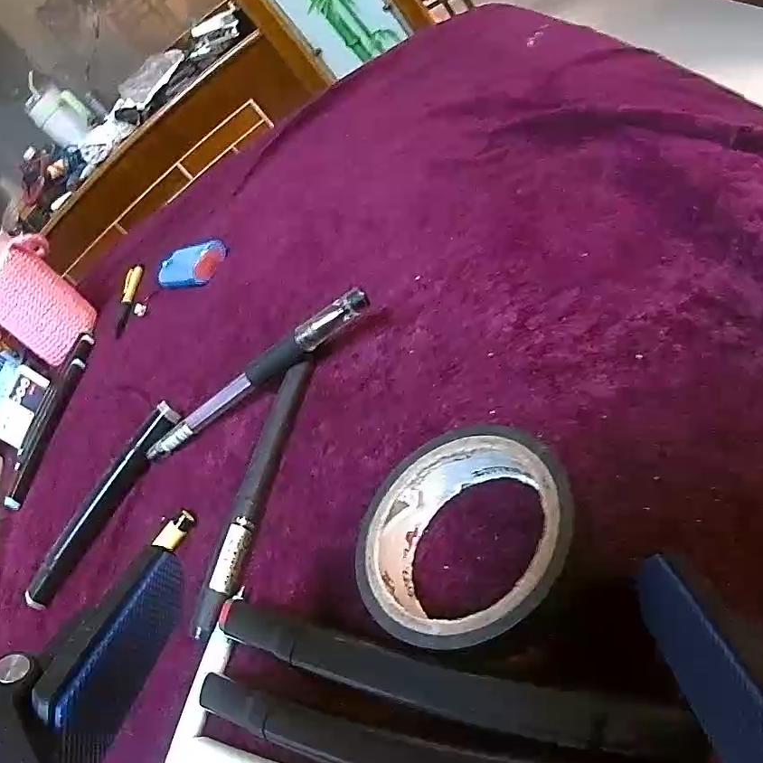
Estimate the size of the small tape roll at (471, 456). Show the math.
True size: about 5.8 cm
Opposite edges: (405, 641), (528, 436)
Apparent size = sqrt((528 - 405)^2 + (641 - 436)^2) = 239 px
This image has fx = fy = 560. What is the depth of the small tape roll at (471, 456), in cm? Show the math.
Depth = focal length * true size / apparent size = 560 * 5.8 / 239 = 13.6 cm
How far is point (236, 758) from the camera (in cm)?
12.9
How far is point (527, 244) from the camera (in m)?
0.211
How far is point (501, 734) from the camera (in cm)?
10.6
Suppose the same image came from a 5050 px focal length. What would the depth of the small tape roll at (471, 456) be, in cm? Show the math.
Depth = focal length * true size / apparent size = 5050 * 5.8 / 239 = 122.6 cm
